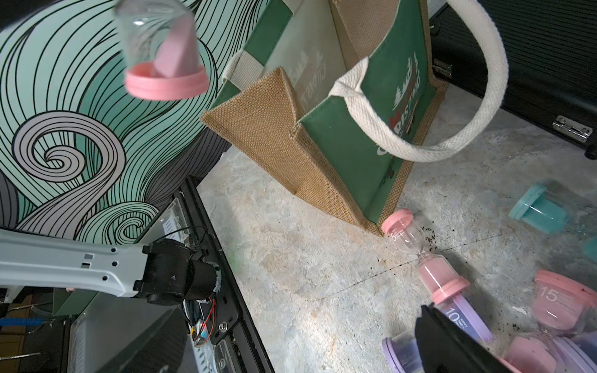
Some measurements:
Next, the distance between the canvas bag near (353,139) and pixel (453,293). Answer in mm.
184
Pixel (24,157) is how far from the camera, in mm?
466
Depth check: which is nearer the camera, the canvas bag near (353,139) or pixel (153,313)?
canvas bag near (353,139)
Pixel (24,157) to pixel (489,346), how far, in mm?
799
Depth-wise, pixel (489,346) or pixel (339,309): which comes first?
pixel (489,346)
